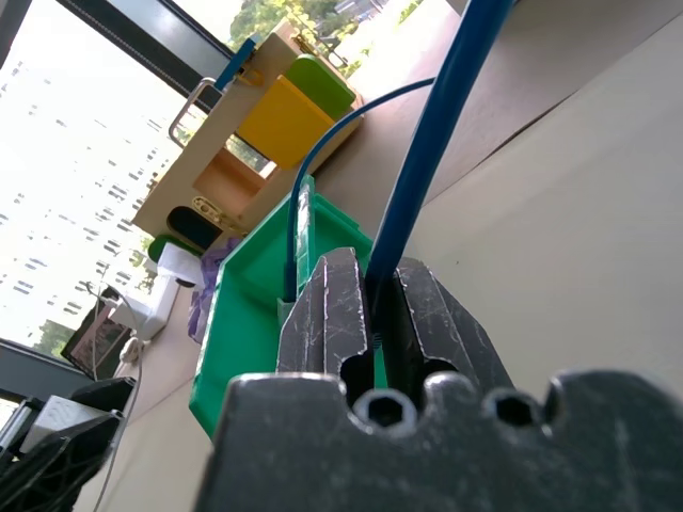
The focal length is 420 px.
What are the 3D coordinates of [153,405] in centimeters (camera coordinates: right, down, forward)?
(-22.9, 19.2, 52.9)

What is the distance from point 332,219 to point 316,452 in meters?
0.26

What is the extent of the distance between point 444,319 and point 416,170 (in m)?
0.03

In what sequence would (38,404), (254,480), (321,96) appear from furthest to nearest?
(321,96) > (38,404) > (254,480)

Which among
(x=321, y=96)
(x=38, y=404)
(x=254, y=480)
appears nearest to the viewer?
(x=254, y=480)

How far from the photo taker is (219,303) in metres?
0.33

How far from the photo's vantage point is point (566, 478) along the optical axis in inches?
1.63

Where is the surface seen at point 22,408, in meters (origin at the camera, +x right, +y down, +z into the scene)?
(-0.172, 0.085, 0.231)

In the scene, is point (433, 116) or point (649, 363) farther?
point (649, 363)

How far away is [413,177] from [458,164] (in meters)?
0.24

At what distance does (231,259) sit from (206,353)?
3.66 inches

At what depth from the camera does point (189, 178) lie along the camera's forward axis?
48.4cm

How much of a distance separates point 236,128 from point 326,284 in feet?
1.33

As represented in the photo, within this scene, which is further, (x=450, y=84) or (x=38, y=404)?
(x=38, y=404)

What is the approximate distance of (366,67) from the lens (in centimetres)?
54.3

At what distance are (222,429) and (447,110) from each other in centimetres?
5.5

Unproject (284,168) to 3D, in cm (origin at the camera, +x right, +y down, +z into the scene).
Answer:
(-5.7, -9.7, 47.6)

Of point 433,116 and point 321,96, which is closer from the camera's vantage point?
point 433,116

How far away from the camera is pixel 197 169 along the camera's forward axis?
0.48 meters

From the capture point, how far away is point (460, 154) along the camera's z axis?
29.7 centimetres

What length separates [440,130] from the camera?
0.217 feet

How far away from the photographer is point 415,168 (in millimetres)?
68

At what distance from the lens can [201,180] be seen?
0.51 meters
